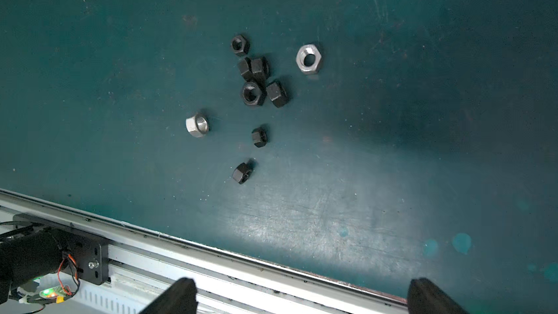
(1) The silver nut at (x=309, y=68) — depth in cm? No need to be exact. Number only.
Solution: 23
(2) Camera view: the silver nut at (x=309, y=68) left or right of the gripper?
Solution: right
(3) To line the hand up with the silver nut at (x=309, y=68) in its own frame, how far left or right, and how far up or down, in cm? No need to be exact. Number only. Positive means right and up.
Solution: (1, 7)
